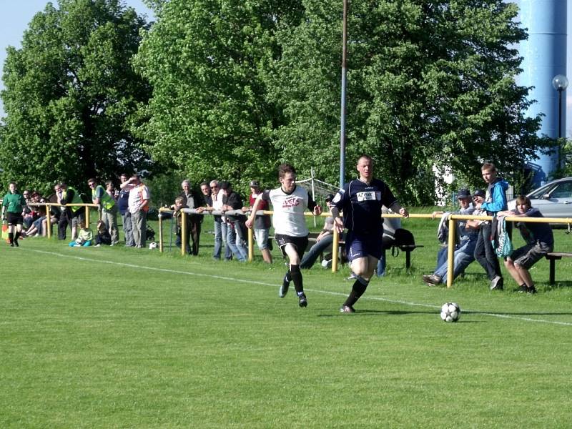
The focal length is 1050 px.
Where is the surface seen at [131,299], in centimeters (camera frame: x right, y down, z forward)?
(-197, 109, 1334)

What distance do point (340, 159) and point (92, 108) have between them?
26509 mm

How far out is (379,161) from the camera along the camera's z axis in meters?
44.0

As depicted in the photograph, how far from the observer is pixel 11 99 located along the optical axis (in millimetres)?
62312

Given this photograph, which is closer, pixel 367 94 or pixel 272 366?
pixel 272 366

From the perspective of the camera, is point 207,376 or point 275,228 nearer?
point 207,376

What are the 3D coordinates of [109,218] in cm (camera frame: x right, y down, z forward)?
(-458, 10, 2719)

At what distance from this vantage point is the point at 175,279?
656 inches

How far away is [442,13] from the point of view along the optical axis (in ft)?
139

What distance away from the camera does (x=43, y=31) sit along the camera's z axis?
62.5 metres

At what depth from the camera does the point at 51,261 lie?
21109 mm

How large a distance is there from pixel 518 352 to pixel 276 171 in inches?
1601

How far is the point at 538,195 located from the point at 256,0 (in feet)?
63.8

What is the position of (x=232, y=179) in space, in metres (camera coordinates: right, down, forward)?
(-2.65, -1.74, 51.44)

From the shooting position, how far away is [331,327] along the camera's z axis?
1062cm

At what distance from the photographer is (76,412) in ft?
21.0

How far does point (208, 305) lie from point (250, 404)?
6.02m

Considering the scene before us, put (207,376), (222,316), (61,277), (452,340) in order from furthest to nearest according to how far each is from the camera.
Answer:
(61,277), (222,316), (452,340), (207,376)

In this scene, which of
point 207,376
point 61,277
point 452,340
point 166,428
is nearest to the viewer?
point 166,428

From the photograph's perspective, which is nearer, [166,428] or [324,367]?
[166,428]

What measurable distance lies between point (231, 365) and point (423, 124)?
3513cm

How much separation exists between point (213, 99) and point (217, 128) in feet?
4.90

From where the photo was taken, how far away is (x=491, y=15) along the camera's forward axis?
42.2 meters
